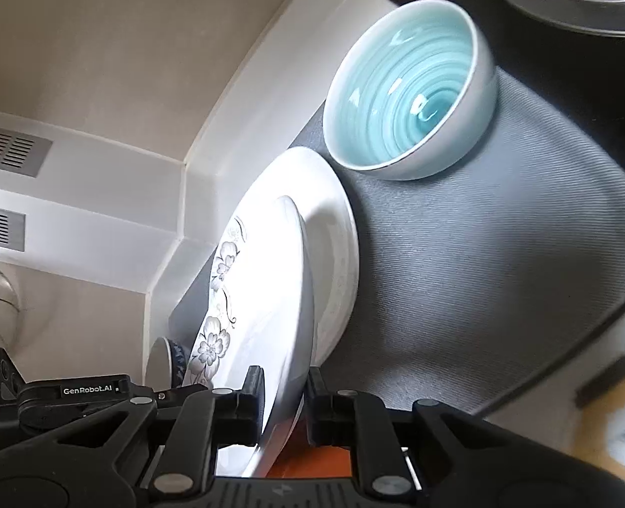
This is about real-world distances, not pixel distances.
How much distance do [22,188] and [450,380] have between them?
466 millimetres

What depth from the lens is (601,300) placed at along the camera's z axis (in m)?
0.116

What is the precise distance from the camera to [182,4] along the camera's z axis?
34.3 centimetres

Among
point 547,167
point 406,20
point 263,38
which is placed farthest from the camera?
point 263,38

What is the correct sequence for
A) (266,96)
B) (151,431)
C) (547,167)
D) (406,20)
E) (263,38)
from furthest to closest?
1. (266,96)
2. (263,38)
3. (406,20)
4. (547,167)
5. (151,431)

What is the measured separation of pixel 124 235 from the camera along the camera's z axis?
1.411ft

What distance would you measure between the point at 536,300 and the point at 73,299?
526 millimetres

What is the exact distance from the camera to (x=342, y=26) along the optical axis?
1.153 feet

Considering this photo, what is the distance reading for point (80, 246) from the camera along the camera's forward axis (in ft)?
1.380

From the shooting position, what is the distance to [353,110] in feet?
0.780

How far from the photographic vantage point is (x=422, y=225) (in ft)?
0.679

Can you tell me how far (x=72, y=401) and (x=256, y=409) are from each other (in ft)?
0.591

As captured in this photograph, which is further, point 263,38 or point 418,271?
point 263,38

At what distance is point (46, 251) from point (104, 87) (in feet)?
0.756

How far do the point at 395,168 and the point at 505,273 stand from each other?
0.073m

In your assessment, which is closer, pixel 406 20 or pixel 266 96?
pixel 406 20

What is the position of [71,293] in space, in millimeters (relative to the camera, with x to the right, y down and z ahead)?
(-337, 50, 442)

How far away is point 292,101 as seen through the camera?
0.398 meters

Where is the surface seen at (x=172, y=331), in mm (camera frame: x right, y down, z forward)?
(-196, 107, 489)

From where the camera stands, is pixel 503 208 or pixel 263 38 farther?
pixel 263 38

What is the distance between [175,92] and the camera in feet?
1.424

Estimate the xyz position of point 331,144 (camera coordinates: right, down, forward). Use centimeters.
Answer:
(1.3, -6.8, 22.5)

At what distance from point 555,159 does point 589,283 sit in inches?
2.40
